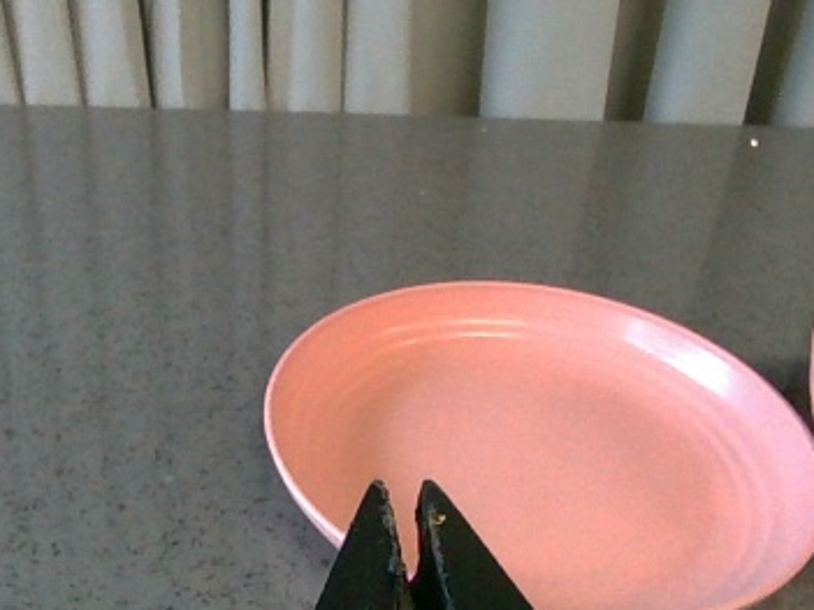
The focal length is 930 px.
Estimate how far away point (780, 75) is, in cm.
72.1
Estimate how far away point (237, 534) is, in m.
0.32
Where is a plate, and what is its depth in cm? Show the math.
Pixel: (629, 467)
Edge pixels: (292, 344), (807, 560)
Size in pixels = sqrt((807 - 292)^2 + (560 - 344)^2) = 558 px
Real size: about 19.0 cm
Distance from the camera = focal length * real size / size in pixels = 930 * 19.0 / 558 = 31.7 cm
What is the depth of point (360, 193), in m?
0.59
